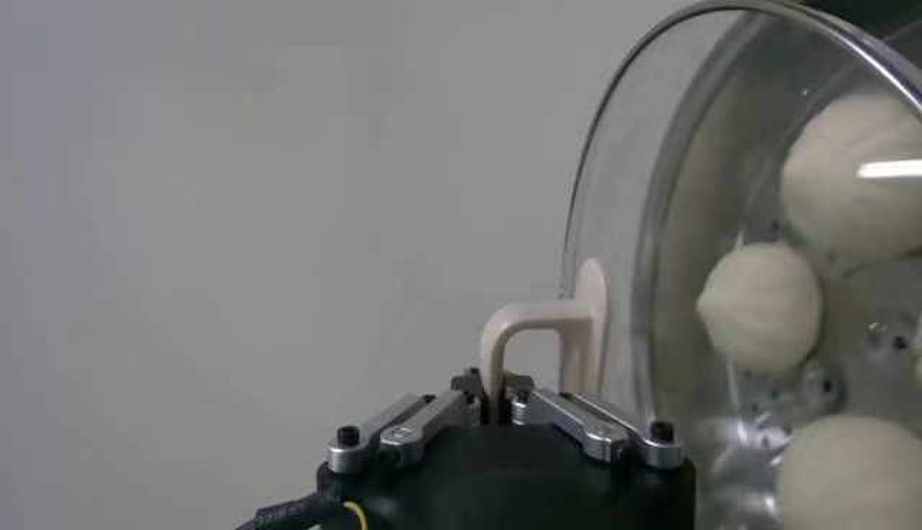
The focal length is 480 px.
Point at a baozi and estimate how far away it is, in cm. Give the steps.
Pixel: (759, 304)
Edges: (759, 244), (759, 370)
Span in pixels = 370 - 244 = 126 px
Physical span ~ 7.6 cm
Depth = focal length * physical span / span in pixels = 480 * 7.6 / 126 = 29.0 cm
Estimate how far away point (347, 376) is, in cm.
56.8
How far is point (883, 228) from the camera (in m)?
0.198
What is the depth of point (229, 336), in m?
0.573
